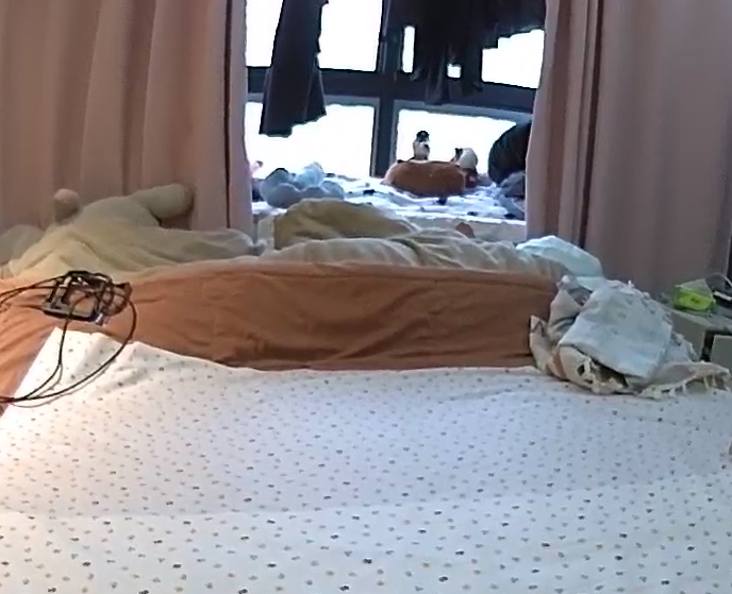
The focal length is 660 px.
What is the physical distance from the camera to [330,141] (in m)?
2.790

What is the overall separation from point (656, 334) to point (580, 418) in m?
0.375

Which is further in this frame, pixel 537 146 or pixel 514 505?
pixel 537 146

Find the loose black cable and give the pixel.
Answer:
(47, 345)

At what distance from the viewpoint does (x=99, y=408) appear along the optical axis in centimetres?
91.2

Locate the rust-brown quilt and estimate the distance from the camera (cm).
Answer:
(323, 314), 116.3 cm

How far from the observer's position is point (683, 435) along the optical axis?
83.1 cm

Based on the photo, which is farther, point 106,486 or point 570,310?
point 570,310

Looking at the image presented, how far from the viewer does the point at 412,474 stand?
71.4 cm

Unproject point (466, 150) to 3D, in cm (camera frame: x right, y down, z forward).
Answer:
(42.0, -64.3, 277.0)

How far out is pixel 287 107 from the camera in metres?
2.245

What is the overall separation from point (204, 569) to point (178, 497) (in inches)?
6.23

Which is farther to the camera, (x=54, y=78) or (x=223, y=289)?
(x=54, y=78)

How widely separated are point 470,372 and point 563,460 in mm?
348

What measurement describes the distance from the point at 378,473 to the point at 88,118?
1515mm

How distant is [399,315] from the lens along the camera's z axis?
3.920ft

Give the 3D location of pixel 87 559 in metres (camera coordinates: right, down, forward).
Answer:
(-0.253, 0.219, 0.509)

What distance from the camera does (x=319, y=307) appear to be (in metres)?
1.167

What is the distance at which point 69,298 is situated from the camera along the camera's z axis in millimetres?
1092

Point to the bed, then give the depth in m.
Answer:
(334,526), 0.590 m
